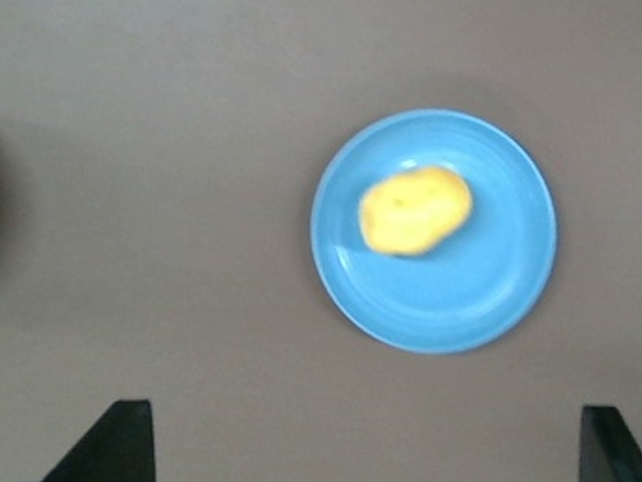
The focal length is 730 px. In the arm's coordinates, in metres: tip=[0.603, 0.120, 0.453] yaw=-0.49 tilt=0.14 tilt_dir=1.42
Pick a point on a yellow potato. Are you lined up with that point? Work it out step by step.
Yellow potato: pixel (413, 209)
Where the gripper would land: (427, 240)
Error right in the image ≈ -0.010 m
Error up in the image ≈ 0.024 m
Image right, in the arm's axes = (cos(yaw), sin(yaw)) = (cos(-0.49), sin(-0.49)) = (0.882, -0.471)
Image up, in the arm's axes = (-sin(yaw), cos(yaw)) = (0.471, 0.882)
Move = error right × image right + error up × image up = -0.010 × (0.882, -0.471) + 0.024 × (0.471, 0.882) = (0.002, 0.026) m
Target = tip + move = (0.603, 0.120) + (0.002, 0.026) = (0.605, 0.146) m
Length of the move = √(0.002² + 0.026²) = 0.026 m
Lined up (within 0.02 m)? 0.026 ≥ 0.02, so no
